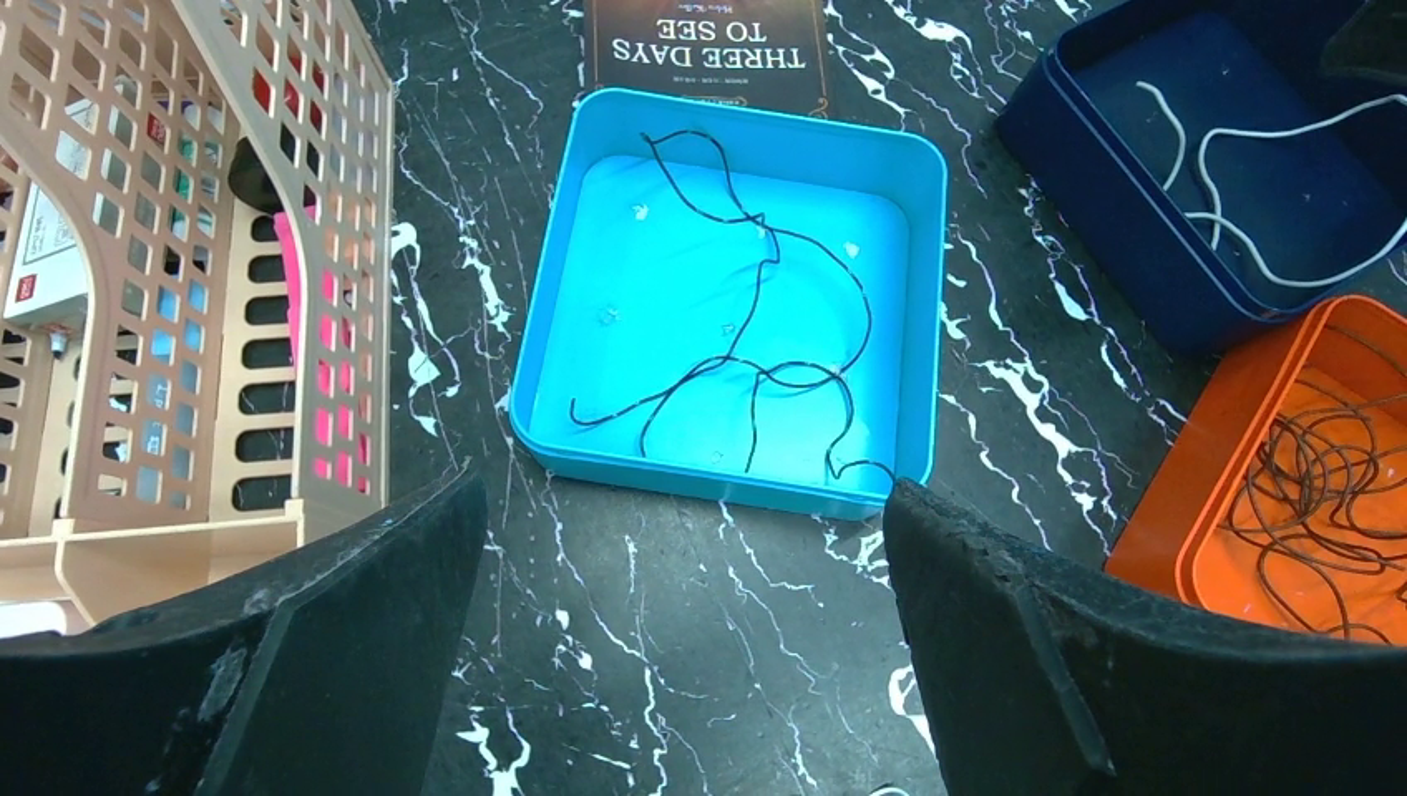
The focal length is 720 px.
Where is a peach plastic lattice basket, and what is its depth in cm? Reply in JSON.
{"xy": [193, 446], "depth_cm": 32.6}
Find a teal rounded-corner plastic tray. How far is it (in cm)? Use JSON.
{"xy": [647, 269], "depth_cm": 38.3}
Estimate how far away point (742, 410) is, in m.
0.364
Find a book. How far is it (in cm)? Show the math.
Pixel: (720, 50)
Edge pixels: (586, 58), (823, 58)
Size in pixels = 823 - 586 = 237 px
Physical size ≈ 13.8 cm
Distance = focal length * physical size / size in pixels = 720 * 13.8 / 237 = 41.9 cm
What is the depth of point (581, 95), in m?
0.413
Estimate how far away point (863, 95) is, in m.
0.424
